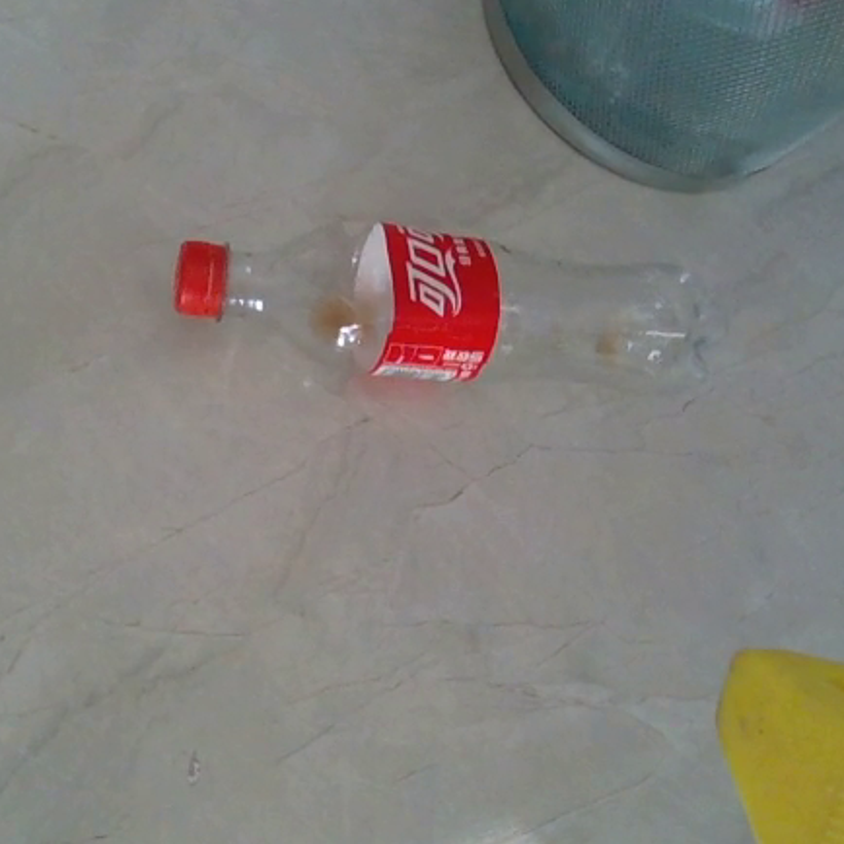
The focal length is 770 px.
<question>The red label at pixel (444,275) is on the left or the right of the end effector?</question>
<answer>right</answer>
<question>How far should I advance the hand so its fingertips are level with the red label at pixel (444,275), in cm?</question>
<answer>23.0</answer>
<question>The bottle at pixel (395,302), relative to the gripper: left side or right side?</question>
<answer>right</answer>
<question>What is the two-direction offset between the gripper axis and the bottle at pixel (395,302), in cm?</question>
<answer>right 2.5; down 2.3</answer>
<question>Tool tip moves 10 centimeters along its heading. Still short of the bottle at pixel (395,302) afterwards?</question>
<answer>yes</answer>
